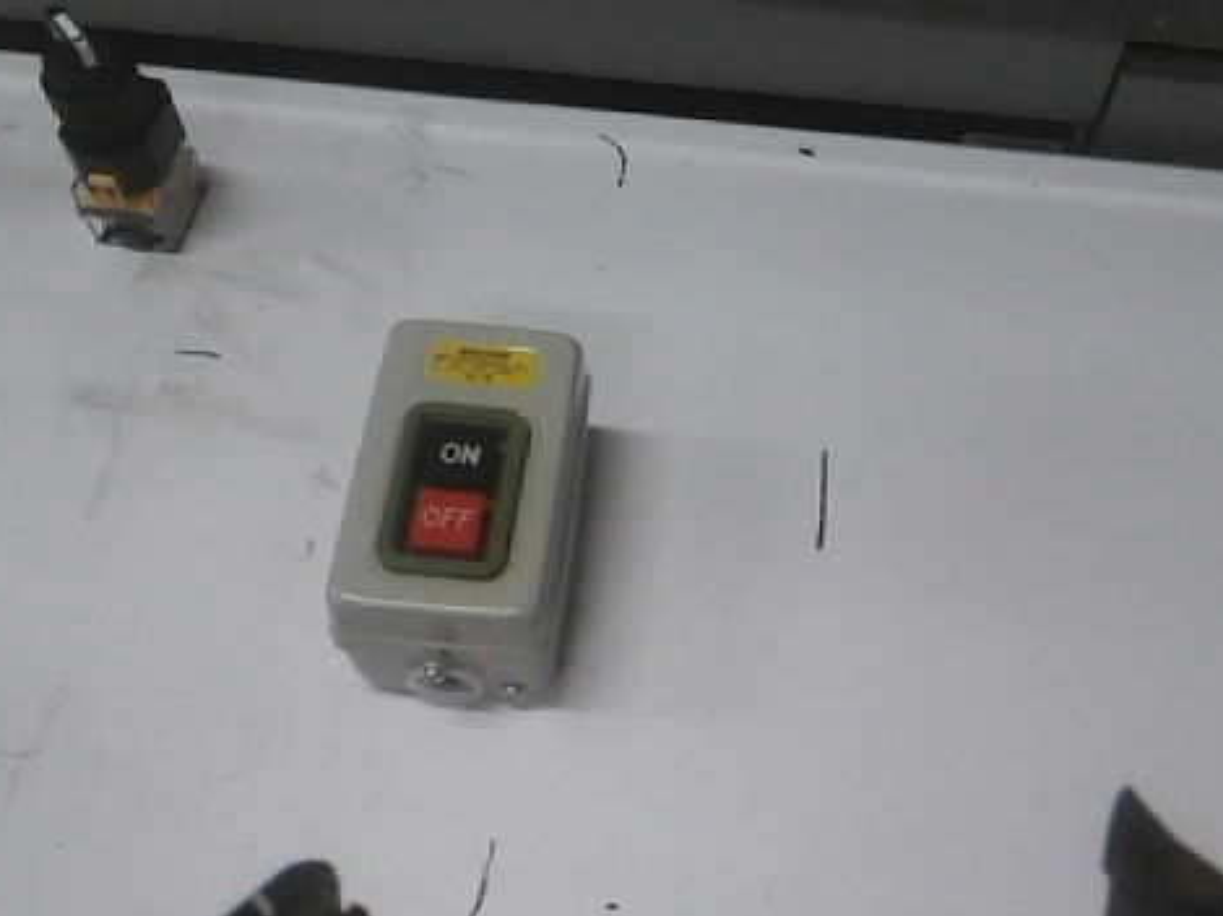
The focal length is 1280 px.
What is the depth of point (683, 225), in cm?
45.6
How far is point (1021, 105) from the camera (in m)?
0.477
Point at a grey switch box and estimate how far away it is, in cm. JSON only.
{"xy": [459, 526], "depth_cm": 32.7}
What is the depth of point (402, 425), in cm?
34.3
